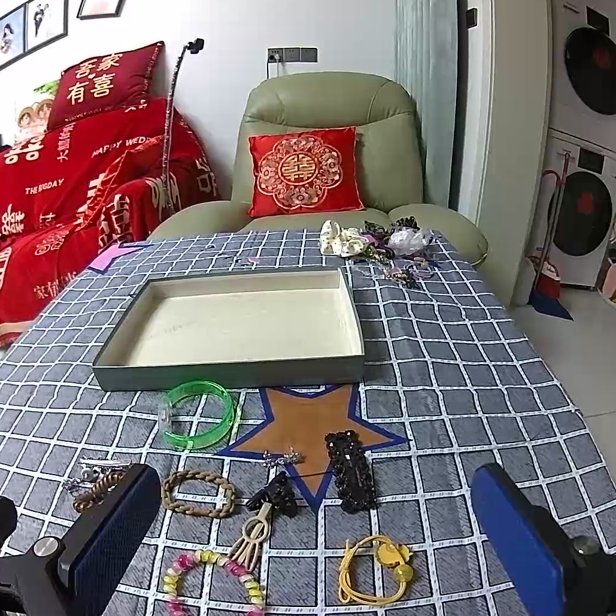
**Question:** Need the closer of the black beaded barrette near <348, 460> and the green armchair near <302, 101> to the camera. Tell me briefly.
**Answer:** Going with the black beaded barrette.

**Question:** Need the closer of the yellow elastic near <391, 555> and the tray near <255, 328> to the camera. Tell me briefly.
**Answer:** Going with the yellow elastic.

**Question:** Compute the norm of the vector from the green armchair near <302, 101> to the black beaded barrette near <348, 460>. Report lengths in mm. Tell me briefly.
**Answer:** Close to 1505 mm.

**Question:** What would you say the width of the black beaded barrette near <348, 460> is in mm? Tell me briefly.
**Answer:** Probably around 30 mm.

